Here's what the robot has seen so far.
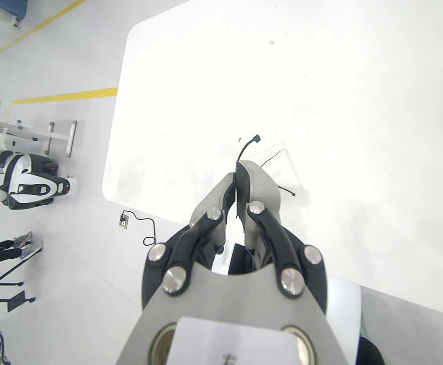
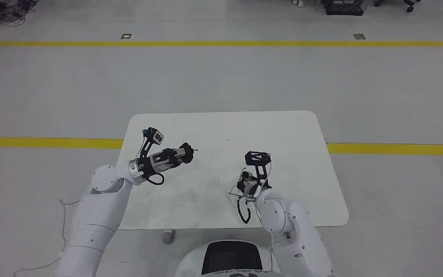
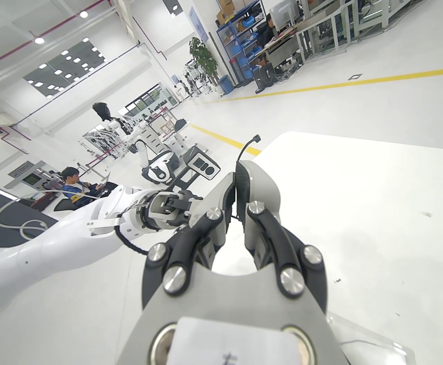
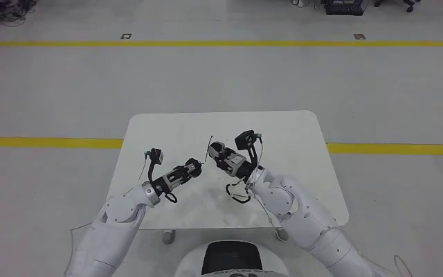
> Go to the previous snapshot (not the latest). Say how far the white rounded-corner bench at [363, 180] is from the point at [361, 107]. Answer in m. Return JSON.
{"answer_m": 1.75}
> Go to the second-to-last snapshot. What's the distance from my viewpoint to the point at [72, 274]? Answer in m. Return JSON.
{"answer_m": 2.18}
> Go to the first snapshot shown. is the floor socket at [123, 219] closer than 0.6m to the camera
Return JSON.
{"answer": false}
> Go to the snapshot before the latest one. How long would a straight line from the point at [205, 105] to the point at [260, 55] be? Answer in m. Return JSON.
{"answer_m": 2.40}
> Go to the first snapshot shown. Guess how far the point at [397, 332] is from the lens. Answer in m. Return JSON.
{"answer_m": 0.69}
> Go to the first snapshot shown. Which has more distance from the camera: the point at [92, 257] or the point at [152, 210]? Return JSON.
{"answer": "point at [92, 257]"}
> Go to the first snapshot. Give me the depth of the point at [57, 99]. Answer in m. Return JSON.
{"answer_m": 2.26}
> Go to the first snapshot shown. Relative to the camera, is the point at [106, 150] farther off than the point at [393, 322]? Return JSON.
{"answer": true}
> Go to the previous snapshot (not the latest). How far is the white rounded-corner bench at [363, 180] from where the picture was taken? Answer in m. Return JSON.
{"answer_m": 0.39}
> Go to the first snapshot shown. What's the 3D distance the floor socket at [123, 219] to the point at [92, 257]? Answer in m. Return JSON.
{"answer_m": 0.64}
